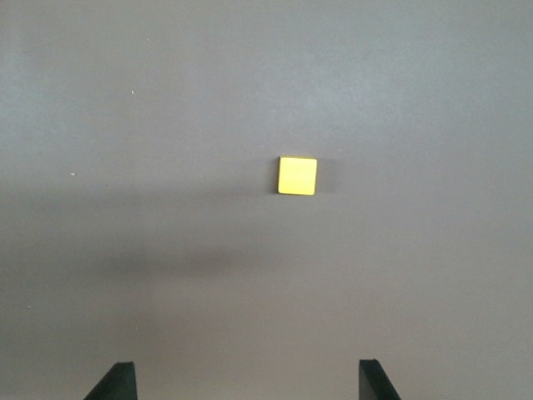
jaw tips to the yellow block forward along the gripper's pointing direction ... 381 mm
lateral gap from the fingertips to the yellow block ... right 49 mm
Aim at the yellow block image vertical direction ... up
